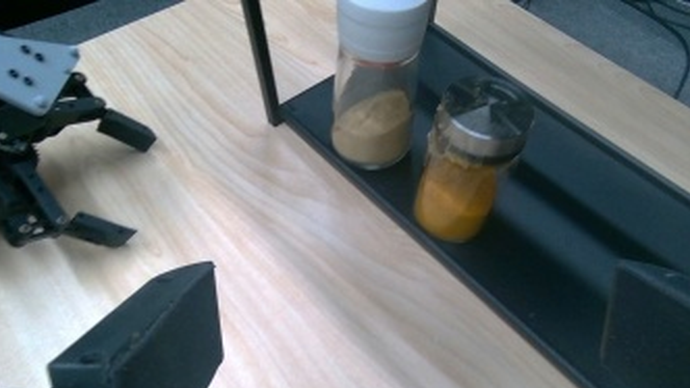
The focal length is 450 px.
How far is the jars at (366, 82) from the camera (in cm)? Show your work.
Physical size ≈ 5.9 cm
Edge pixels: (335, 81), (416, 85)
Size in the image = sqrt((416 - 335)^2 + (85 - 81)^2) = 81 px
Depth = focal length * physical size / size in the image = 450 * 5.9 / 81 = 32.8 cm
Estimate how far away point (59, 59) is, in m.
0.295
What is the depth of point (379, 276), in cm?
34.5
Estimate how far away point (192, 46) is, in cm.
47.5
